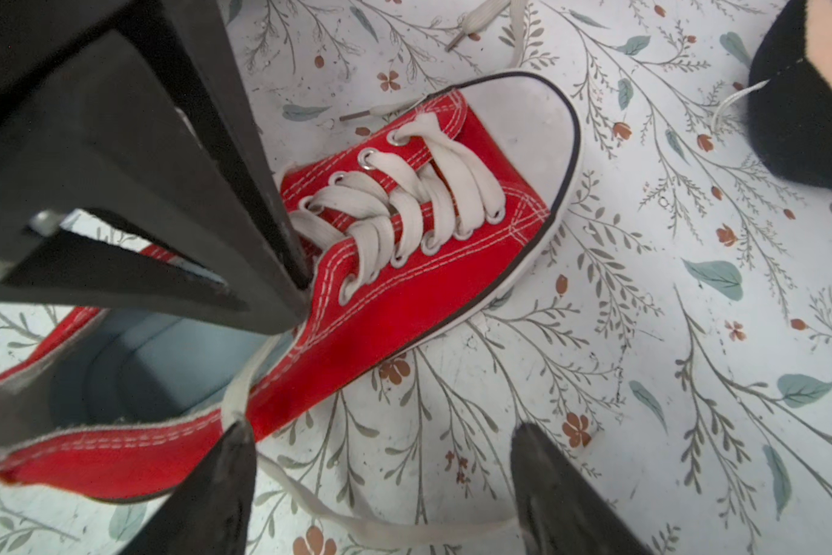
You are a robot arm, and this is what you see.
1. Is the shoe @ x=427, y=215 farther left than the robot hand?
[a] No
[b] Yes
[a] No
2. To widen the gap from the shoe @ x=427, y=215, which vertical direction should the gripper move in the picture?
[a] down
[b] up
[a] down
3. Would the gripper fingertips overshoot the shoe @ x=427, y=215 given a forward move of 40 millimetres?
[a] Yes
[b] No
[b] No
